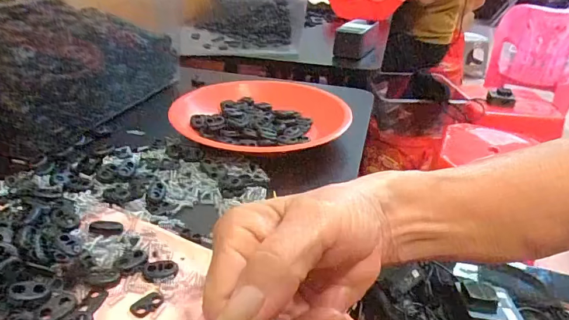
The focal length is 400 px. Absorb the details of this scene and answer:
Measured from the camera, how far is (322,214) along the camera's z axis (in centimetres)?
17.3

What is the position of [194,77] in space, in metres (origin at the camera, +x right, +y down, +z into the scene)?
(-0.134, -0.122, 0.595)

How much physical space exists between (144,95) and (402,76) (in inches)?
52.07

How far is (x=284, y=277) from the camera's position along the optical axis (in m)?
0.154

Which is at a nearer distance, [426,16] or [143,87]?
[143,87]

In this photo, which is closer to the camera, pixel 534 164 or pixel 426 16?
pixel 534 164

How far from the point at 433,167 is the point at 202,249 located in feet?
4.150

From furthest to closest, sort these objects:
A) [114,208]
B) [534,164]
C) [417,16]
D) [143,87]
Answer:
[417,16]
[143,87]
[114,208]
[534,164]

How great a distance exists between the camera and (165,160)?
0.377 m

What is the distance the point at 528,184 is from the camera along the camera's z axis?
0.882 ft

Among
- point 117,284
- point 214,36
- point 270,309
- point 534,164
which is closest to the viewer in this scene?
point 270,309

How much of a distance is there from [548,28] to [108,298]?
8.146 feet

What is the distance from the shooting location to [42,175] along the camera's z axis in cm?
34.2

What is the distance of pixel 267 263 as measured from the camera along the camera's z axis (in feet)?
0.510

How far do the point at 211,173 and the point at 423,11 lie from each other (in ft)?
5.017

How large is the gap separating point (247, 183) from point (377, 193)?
15.0 cm

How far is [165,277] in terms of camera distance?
0.834 ft

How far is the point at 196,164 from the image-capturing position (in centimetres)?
37.2

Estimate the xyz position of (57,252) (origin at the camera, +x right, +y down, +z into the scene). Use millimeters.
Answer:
(-143, 58, 253)

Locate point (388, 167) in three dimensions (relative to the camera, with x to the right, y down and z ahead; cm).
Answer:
(37.4, 2.6, 145.0)

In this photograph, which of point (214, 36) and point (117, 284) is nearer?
point (117, 284)

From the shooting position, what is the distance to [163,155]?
15.09 inches

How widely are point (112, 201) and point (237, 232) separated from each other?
6.84 inches
